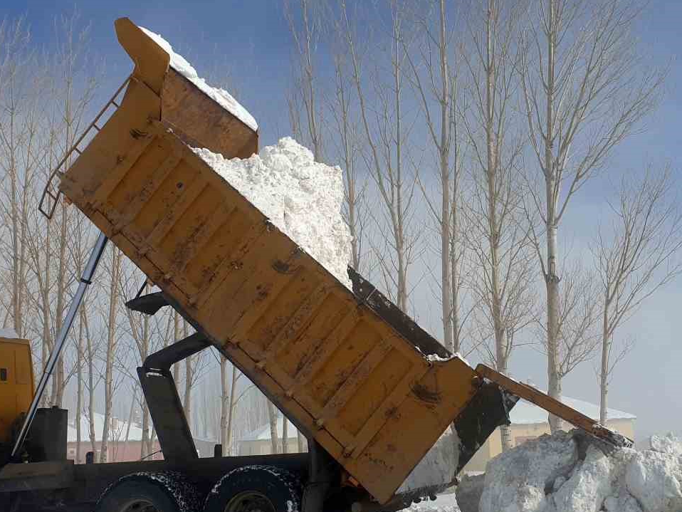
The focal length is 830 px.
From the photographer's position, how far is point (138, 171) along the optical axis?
8.23 metres

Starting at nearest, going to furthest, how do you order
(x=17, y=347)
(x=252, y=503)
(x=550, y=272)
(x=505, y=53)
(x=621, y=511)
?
(x=621, y=511)
(x=252, y=503)
(x=17, y=347)
(x=550, y=272)
(x=505, y=53)

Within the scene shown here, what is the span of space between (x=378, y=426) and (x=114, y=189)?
3.47 m

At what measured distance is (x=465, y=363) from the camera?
23.0 feet

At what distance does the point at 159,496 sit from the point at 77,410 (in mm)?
15038

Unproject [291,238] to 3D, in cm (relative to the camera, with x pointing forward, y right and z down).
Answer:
(755, -44, -15)

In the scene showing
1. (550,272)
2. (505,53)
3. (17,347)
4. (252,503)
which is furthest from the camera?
(505,53)

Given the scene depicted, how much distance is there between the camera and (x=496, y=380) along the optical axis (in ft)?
23.1

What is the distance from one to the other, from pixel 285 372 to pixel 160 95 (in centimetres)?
301

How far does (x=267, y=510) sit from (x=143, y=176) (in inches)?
134

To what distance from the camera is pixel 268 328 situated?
7558 millimetres

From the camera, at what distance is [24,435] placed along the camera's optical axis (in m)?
9.62

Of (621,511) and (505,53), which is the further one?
(505,53)

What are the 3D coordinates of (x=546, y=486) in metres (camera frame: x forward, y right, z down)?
(7.23, 1.83, 2.06)

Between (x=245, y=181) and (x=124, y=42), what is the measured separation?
1.86m

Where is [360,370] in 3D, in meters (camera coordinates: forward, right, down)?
(7.22, 0.17, 1.00)

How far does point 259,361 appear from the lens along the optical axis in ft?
24.9

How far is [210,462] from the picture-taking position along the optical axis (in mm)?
8612

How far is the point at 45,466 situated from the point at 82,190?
9.82 ft

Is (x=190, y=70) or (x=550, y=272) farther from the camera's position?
(x=550, y=272)

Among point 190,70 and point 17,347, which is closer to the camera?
point 190,70

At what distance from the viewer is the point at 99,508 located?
27.4 feet

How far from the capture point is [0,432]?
1005 cm
